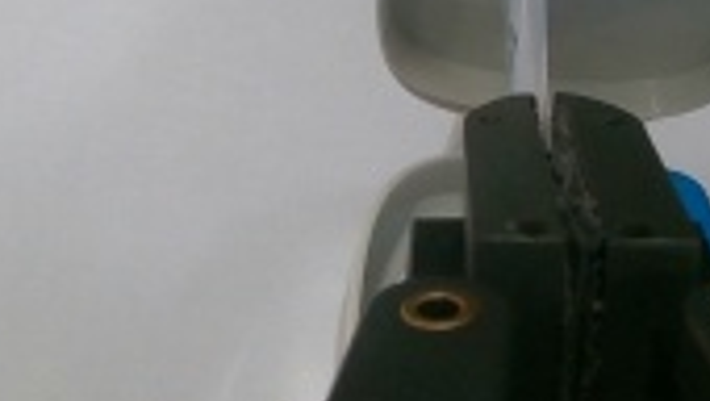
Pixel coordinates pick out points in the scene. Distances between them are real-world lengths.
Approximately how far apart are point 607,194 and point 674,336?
0.056 feet

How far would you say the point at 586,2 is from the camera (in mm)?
159

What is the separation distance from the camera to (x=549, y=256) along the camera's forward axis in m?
0.084

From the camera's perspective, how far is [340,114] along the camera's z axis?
12.07 inches

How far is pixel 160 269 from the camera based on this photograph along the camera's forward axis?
0.281 metres

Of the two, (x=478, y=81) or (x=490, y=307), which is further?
(x=478, y=81)

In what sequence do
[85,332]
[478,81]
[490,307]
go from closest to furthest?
[490,307], [478,81], [85,332]

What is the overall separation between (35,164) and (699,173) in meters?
0.217

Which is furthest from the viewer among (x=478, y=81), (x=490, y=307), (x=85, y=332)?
(x=85, y=332)

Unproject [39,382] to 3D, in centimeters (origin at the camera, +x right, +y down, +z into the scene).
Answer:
(-8.6, 5.0, 26.6)

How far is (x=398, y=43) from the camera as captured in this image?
0.171 meters

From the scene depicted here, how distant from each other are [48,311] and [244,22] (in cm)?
11.5

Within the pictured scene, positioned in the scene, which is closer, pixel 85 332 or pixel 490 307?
pixel 490 307

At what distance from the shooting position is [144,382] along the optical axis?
26.7 centimetres

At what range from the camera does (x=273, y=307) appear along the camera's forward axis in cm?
27.8

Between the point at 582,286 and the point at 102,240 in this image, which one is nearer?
the point at 582,286

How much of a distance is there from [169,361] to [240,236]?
43 millimetres

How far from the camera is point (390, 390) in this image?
68mm

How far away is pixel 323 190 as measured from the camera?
295 mm

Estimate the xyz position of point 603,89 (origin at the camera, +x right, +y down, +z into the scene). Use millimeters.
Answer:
(51, -23, 182)

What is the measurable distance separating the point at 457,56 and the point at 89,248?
15.1cm

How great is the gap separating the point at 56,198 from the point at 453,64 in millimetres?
157

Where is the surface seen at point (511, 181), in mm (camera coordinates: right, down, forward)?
(17, -2, 96)
